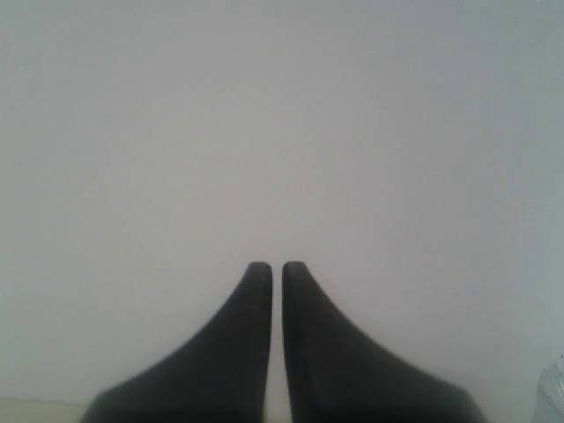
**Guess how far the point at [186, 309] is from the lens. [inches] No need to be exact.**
26 inches

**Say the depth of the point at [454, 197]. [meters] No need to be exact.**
0.62 meters

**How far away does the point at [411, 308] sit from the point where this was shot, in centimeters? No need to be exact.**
67 centimeters

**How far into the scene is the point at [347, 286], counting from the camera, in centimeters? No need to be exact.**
66 centimeters

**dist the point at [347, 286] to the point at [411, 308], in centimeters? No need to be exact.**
11 centimeters

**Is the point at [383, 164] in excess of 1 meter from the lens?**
no

